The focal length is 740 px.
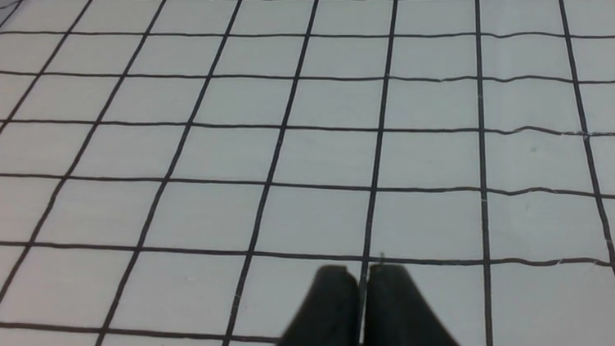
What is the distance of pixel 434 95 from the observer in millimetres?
342

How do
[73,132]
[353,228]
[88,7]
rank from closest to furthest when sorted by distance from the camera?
[353,228] → [73,132] → [88,7]

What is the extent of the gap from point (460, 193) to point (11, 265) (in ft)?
0.578

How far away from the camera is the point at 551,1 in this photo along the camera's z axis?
1.272 ft

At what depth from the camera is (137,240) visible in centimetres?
29.6

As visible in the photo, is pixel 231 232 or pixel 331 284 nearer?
pixel 331 284

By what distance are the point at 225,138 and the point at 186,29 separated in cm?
9.5

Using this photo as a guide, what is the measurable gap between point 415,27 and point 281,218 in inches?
5.69

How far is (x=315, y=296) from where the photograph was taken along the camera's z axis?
103 millimetres

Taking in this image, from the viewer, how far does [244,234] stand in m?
0.293

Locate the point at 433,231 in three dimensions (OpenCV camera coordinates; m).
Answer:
(0.049, 0.022, 0.283)

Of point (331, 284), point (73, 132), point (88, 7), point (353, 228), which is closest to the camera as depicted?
point (331, 284)

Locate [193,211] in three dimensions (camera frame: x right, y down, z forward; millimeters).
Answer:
(-46, 16, 304)

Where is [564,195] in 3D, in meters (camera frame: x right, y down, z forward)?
(0.102, 0.009, 0.288)

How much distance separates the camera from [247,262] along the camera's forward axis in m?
0.282

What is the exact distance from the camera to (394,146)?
32.0 cm

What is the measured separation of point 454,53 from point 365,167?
91mm

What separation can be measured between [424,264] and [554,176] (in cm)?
7.0

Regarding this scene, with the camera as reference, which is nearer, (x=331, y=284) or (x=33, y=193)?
(x=331, y=284)

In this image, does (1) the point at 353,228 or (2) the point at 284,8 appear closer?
(1) the point at 353,228

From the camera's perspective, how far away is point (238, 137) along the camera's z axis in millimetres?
335

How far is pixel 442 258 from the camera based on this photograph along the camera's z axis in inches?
10.77

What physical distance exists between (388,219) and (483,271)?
0.043 meters
